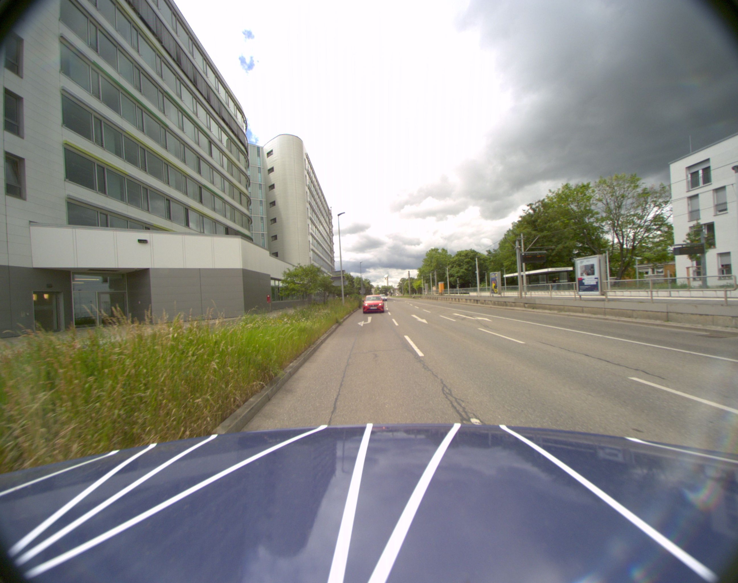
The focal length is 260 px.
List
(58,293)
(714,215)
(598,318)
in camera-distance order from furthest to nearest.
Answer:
1. (714,215)
2. (58,293)
3. (598,318)

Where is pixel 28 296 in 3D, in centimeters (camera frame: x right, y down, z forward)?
(-1780, 12, 1349)

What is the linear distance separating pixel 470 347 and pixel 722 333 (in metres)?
7.37

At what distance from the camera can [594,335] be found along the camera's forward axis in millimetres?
9195

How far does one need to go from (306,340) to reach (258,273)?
16.8 m

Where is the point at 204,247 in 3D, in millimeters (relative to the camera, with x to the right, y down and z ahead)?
(-11369, -3221, 17765)

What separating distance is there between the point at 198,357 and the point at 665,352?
10.4 metres

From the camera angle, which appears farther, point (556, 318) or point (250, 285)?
point (250, 285)

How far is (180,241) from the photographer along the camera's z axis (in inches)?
673

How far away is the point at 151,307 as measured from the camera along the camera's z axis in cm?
1621

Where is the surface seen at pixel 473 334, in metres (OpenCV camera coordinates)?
(4.14, 1.59, 10.41)

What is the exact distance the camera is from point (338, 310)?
660 inches

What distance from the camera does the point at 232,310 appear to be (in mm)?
18546

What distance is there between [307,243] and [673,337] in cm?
4799

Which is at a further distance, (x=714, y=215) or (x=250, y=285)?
(x=714, y=215)

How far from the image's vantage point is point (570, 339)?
8614mm

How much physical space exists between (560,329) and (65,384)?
44.5 feet

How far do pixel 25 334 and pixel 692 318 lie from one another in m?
28.5

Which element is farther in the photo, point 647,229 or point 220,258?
point 647,229

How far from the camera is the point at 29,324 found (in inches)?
530

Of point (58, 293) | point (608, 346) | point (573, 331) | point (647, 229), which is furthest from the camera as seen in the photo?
point (647, 229)

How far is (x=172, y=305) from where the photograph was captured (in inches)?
660

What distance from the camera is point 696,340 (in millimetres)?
7872
